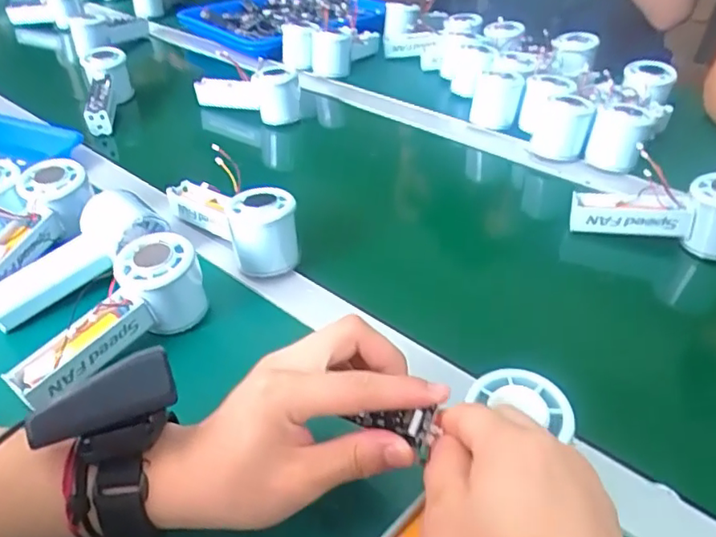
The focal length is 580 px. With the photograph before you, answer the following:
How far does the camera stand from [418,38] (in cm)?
92.5

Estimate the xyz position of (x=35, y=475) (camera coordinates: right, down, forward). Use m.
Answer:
(-0.162, 0.104, 0.285)

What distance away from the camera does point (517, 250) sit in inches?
49.65

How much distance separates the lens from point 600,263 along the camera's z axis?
582 millimetres

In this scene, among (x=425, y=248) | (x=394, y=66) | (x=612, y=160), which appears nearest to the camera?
(x=612, y=160)

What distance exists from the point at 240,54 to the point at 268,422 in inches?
30.48

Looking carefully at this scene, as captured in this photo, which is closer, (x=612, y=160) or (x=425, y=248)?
(x=612, y=160)

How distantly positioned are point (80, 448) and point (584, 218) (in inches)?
18.26

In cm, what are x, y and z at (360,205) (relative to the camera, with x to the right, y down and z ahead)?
(0.5, -15.6, 143.9)

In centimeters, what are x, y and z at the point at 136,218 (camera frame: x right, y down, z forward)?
(-18.7, -4.2, 48.3)

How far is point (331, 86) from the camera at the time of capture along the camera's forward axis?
33.56 inches

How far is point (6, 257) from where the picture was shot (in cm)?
47.4

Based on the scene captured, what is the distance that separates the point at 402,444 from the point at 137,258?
0.257 m

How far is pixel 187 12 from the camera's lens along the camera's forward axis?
1.027 metres

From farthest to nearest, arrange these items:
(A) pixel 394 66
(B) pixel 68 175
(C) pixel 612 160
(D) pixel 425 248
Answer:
(D) pixel 425 248 → (A) pixel 394 66 → (C) pixel 612 160 → (B) pixel 68 175

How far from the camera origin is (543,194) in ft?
2.399

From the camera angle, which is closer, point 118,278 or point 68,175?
point 118,278

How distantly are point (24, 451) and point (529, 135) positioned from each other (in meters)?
0.617

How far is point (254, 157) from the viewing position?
0.821 meters

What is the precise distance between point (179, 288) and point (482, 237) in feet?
3.098

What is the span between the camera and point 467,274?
56.33 inches

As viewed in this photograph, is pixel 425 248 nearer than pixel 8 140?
No

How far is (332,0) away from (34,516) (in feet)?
3.284
